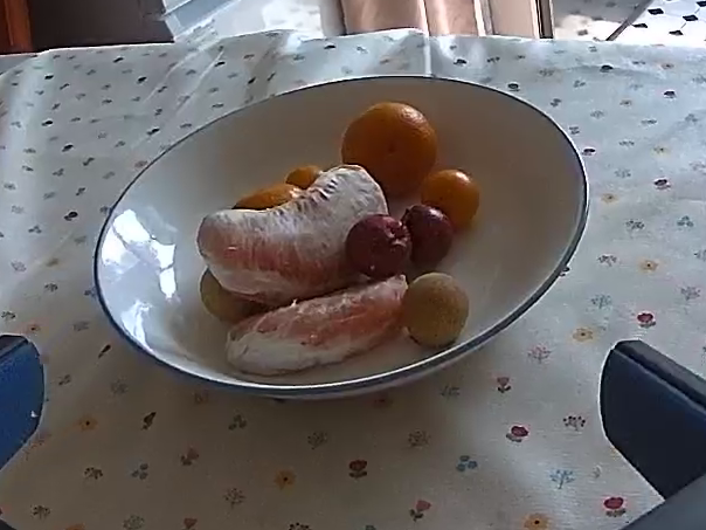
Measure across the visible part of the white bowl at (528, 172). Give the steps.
Physical size ≈ 20.1 cm
Edge pixels: (100, 299), (584, 178)
Size in pixels = √((584 − 100)² + (299 − 178)²) = 499 px
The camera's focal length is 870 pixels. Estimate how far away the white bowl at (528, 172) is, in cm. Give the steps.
Distance from the camera = focal length × physical size ÷ size in pixels = 870 × 20.1 ÷ 499 = 35.0 cm
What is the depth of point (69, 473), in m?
0.31
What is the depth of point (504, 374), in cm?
31.2
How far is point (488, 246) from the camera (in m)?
0.36
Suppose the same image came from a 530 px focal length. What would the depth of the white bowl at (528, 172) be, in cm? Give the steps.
Distance from the camera = focal length × physical size ÷ size in pixels = 530 × 20.1 ÷ 499 = 21.3 cm
